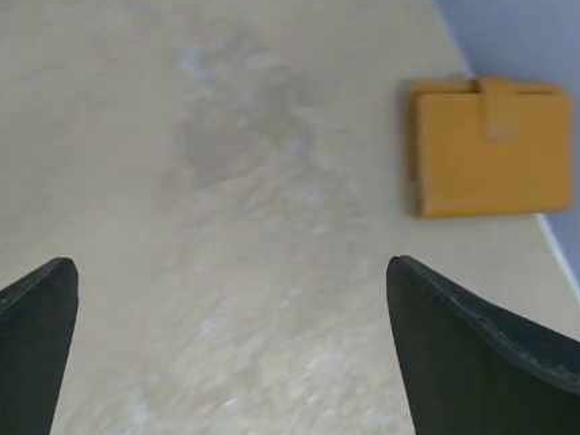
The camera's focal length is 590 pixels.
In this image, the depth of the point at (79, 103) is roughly 29.0 centimetres.
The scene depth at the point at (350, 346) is 33.9 centimetres.
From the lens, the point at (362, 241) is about 34.4 centimetres away.
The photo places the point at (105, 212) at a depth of 29.2 centimetres.
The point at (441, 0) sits 37.4 centimetres from the camera.
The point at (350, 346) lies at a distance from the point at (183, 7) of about 20.9 centimetres.
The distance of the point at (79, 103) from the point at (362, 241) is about 17.3 centimetres.
